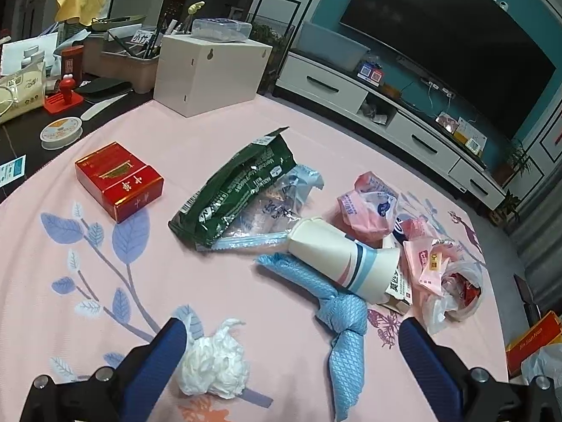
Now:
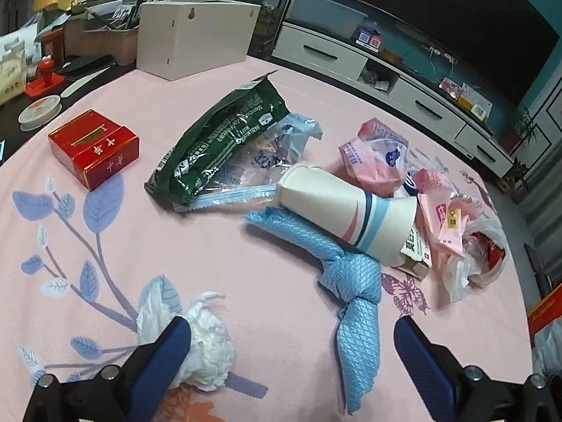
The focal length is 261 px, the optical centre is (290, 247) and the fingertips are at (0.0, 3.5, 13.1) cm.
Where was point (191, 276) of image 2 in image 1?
[212, 306]
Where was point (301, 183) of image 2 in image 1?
[306, 236]
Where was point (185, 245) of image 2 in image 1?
[206, 280]
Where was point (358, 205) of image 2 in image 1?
[351, 256]
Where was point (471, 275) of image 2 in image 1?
[449, 310]
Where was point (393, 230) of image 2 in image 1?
[379, 275]
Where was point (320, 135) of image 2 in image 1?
[321, 186]
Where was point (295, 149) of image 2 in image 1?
[299, 198]
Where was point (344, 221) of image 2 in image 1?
[339, 268]
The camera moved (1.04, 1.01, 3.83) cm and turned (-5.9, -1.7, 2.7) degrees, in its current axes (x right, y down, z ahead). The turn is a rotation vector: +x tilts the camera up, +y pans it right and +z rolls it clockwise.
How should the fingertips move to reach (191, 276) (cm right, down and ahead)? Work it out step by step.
Same point in image 1: (212, 306)
Lens distortion: small
Without the rotation = (212, 306) rotated by (5.9, 1.7, -2.7) degrees = (224, 281)
Shift in x = 224 − 191 = 33 px
Pixels from centre = 224 − 290 = -66 px
Depth = (focal length × move right − pixels from centre × move ahead) ÷ shift = (261 × 1.04 − (-66) × 3.83) ÷ 33 = (271.44 − (-252.78)) ÷ 33 = 524.22 ÷ 33 = 15.9 cm
Right of the camera ≈ -6.4 cm
Down from the camera ≈ 1.8 cm
From the fingertips = (right, down, depth) − fingertips = (-6.4, 1.8, 15.9) − (0.0, 3.5, 13.1) = (-6.4, -1.7, 2.8) cm
Between the fingers? no
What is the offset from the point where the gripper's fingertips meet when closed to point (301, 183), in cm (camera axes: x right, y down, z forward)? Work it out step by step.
Same point in image 1: (306, 236)
Lens distortion: small
Without the rotation = (306, 236) rotated by (5.9, 1.7, -2.7) degrees = (313, 208)
Shift in y = 208 − 183 = 25 px
Pixels from centre = 208 − 247 = -39 px
Depth = (focal length × move down − pixels from centre × move ahead) ÷ shift = (261 × 1.01 − (-39) × 3.83) ÷ 25 = (263.61 − (-149.37)) ÷ 25 = 412.98 ÷ 25 = 16.5 cm
Right of the camera = (x − centre x) × depth ÷ focal length = (301 − 290) × 16.5 ÷ 261 = 0.7 cm
Down from the camera = (y − centre y) × depth ÷ focal length = (183 − 247) × 16.5 ÷ 261 = -4.0 cm
From the fingertips = (right, down, depth) − fingertips = (0.7, -4.0, 16.5) − (0.0, 3.5, 13.1) = (0.7, -7.5, 3.4) cm
Between the fingers? no
